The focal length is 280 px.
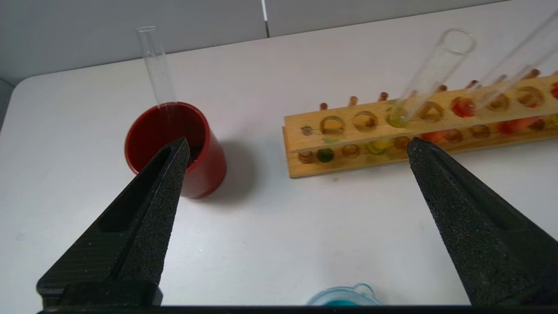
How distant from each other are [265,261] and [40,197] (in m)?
0.295

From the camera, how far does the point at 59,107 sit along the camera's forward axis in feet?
1.313

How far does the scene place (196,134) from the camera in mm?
317

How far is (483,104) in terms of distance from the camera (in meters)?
0.245

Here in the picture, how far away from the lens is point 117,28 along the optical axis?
368 millimetres

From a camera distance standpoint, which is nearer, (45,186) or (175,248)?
(175,248)

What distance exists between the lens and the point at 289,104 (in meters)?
0.369

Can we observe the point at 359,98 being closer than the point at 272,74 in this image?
Yes

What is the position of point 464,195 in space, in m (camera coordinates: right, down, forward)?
(0.057, 0.012, 0.084)

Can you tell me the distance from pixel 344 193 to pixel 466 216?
240mm

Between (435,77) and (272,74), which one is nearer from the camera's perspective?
(435,77)

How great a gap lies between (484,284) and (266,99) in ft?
1.073

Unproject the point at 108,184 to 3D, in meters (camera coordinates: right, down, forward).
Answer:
(-0.209, 0.037, 0.348)

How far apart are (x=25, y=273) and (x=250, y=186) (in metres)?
0.271

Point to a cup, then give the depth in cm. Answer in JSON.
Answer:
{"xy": [205, 168], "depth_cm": 26.7}

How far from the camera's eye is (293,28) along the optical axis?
40.4cm

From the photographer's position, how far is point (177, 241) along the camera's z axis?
0.314 meters

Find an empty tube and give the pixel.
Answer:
[155,65]

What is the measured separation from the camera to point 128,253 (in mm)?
70
